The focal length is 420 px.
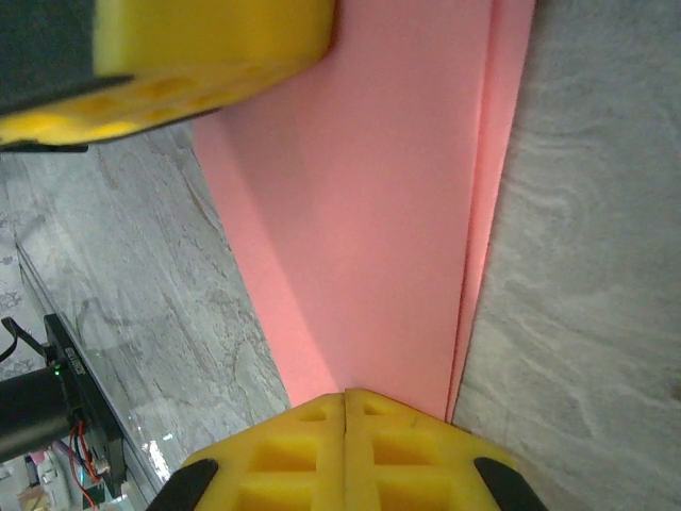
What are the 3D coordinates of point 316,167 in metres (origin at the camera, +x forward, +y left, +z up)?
(0.087, 0.005, 0.018)

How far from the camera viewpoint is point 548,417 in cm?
6.3

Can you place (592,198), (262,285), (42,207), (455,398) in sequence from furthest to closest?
(42,207) → (262,285) → (455,398) → (592,198)

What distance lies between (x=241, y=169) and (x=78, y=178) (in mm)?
189

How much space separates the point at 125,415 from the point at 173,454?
88 millimetres

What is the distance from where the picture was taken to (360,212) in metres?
0.08

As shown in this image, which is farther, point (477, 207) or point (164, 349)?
point (164, 349)

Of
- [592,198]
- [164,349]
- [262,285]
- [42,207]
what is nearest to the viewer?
[592,198]

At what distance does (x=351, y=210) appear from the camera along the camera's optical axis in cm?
8.2

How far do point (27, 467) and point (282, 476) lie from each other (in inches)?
53.96

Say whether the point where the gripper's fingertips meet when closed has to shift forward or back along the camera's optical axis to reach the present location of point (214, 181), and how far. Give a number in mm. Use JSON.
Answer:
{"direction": "forward", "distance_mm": 30}

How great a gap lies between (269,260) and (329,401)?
41 mm

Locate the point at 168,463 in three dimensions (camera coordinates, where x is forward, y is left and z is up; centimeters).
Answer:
(21.9, 9.2, -11.1)

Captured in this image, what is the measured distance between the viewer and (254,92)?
93 millimetres

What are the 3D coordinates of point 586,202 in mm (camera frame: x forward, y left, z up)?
(54, -32, 7)

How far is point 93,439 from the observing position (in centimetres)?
33.7

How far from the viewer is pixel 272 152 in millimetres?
97

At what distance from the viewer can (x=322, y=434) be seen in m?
0.07

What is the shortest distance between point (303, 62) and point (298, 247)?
40mm

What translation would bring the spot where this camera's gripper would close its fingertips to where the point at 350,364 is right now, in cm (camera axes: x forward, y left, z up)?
(-0.2, -0.1, 1.2)

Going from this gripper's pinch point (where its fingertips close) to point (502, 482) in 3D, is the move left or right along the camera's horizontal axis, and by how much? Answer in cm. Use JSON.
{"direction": "right", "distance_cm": 2.1}

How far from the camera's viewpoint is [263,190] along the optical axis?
0.10 m

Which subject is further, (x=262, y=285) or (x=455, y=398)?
(x=262, y=285)

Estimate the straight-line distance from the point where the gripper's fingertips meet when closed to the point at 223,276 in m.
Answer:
0.06

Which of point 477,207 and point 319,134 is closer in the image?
point 477,207

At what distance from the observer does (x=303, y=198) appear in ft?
0.30

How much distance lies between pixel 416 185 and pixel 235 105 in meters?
0.06
